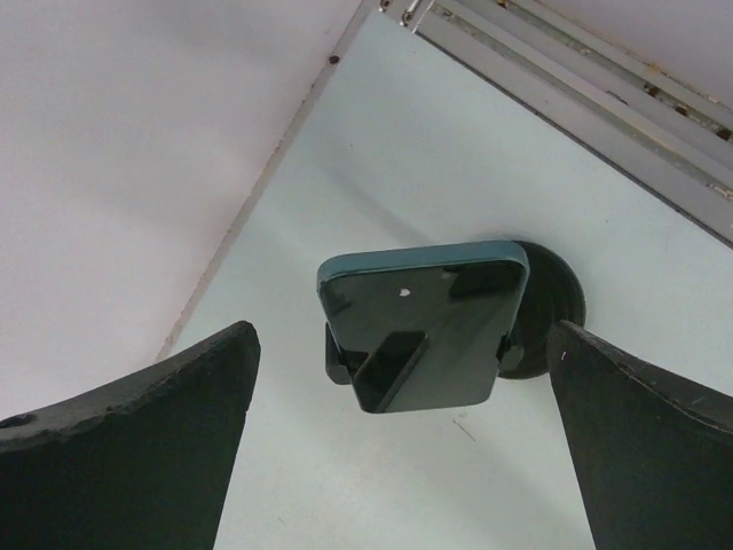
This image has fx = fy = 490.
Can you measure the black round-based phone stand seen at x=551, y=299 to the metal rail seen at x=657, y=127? Roughly 6.1 inches
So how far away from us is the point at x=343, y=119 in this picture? Roughly 19.0 inches
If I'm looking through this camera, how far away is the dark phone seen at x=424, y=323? Roughly 7.4 inches
